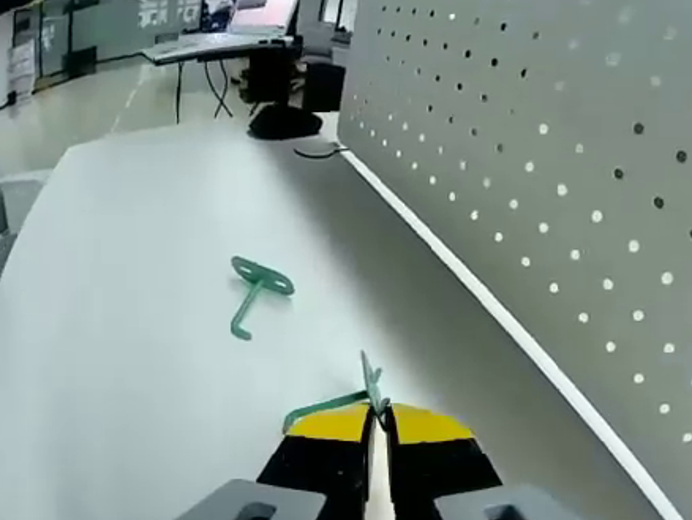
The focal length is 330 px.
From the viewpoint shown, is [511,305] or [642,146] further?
[511,305]

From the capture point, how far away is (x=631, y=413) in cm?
12.1

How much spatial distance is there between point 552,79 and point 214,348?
23.9 cm

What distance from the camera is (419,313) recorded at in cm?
21.1

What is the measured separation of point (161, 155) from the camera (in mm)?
344

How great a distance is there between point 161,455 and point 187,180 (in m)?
0.262

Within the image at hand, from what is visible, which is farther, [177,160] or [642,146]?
[177,160]

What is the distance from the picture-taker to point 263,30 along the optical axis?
55.6 centimetres

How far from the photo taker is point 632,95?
0.098 meters

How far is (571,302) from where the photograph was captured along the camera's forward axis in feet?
0.520

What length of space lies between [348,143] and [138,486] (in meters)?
0.374

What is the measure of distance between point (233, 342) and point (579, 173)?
21.0cm

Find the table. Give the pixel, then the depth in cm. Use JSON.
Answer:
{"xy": [119, 381], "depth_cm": 14.3}

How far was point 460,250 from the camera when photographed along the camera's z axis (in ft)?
0.788

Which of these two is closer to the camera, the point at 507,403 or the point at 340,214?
the point at 507,403

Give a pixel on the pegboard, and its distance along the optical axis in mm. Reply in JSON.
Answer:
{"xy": [610, 128], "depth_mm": 115}

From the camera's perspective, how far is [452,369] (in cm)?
18.0

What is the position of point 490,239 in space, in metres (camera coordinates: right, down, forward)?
(0.097, -0.013, 0.209)

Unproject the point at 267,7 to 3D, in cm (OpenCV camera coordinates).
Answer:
(-17.8, -52.3, 53.9)

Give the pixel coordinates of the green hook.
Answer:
[372,388]
